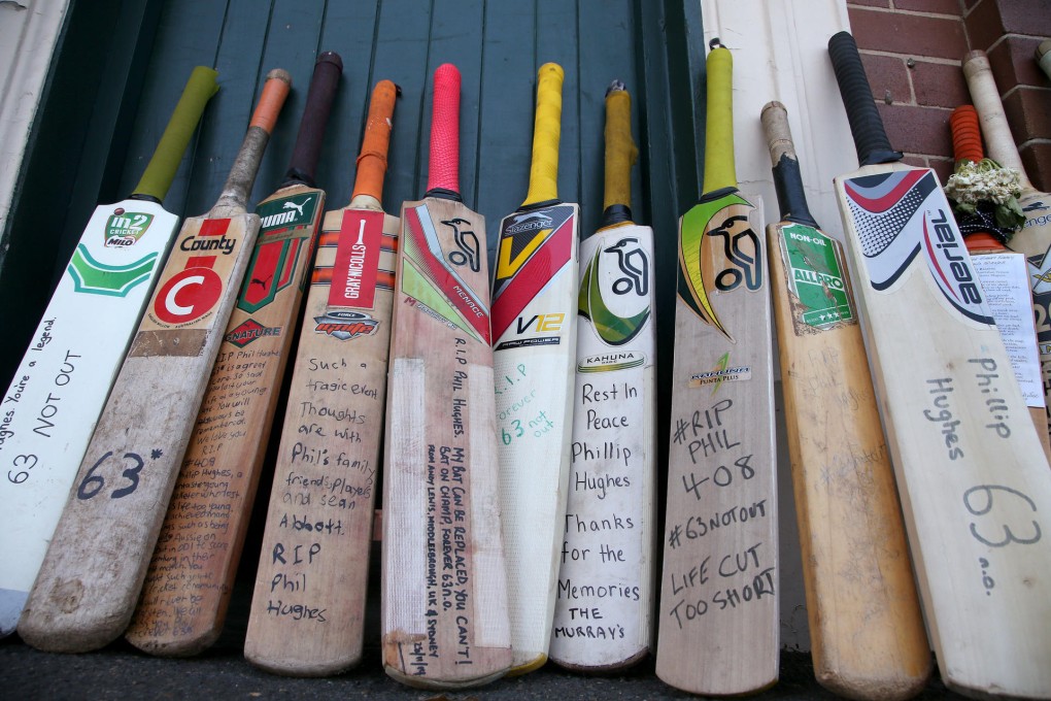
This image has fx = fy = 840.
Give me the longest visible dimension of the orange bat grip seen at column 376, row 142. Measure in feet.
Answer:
~0.8ft
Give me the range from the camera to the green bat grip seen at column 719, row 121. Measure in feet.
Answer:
~5.4ft
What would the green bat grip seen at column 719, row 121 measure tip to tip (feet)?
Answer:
~1.0ft
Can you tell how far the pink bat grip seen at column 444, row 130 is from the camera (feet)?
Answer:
~5.7ft
